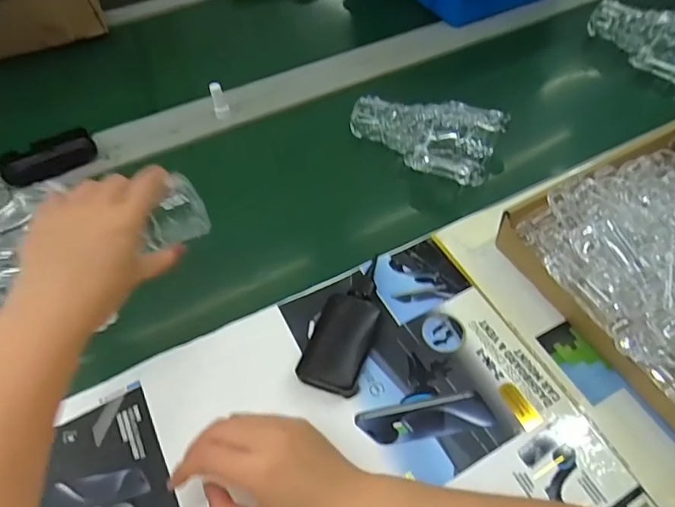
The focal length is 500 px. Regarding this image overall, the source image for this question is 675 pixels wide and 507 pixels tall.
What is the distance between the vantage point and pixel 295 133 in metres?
0.685

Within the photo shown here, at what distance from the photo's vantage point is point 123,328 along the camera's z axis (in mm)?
669

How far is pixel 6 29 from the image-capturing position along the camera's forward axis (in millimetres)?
778

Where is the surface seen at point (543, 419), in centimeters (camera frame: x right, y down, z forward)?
(17.7, 14.2, 41.5)

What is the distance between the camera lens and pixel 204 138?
0.683 metres

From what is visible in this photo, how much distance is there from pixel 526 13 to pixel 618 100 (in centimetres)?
22.3

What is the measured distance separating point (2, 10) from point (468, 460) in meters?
0.872

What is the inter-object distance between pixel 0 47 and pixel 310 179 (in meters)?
0.528

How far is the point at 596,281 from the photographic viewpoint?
1.384 feet

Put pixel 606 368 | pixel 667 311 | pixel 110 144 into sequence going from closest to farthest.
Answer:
pixel 667 311, pixel 606 368, pixel 110 144

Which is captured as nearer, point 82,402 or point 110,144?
point 82,402

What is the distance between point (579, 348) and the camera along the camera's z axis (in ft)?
1.478

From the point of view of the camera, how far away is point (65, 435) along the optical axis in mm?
434

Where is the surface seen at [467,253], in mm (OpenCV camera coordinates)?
(140, 0, 528)

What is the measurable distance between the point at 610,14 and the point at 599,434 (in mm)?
687

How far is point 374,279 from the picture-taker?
1.674 feet

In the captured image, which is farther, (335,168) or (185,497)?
(335,168)

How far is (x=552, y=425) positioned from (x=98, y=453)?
1.252 ft

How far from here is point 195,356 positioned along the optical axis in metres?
0.465

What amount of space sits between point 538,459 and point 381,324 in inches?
7.05

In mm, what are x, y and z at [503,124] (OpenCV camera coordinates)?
(209, -163, 613)

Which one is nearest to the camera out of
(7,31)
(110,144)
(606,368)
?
(606,368)
